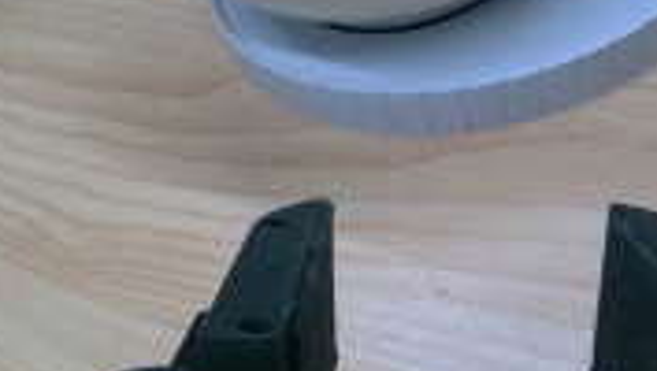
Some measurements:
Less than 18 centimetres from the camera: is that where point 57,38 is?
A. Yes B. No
B
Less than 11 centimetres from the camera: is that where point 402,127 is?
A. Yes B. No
B
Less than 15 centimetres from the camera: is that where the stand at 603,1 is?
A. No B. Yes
A
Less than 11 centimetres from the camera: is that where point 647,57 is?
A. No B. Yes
A
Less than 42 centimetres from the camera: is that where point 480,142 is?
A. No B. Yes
B
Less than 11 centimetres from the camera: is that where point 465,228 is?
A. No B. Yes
A
